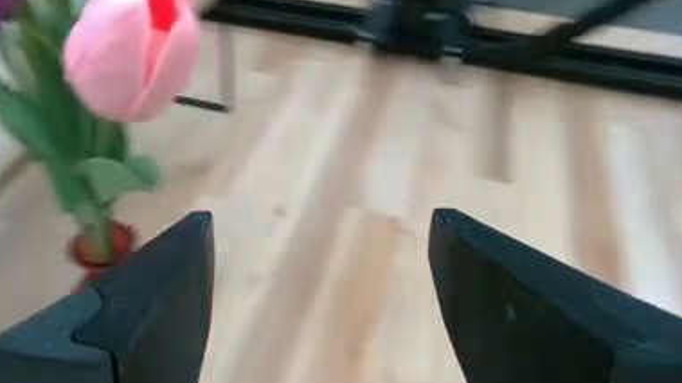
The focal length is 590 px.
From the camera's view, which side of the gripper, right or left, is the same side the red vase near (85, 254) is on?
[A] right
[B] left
B
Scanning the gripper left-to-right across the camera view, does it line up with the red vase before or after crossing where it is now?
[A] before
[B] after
A
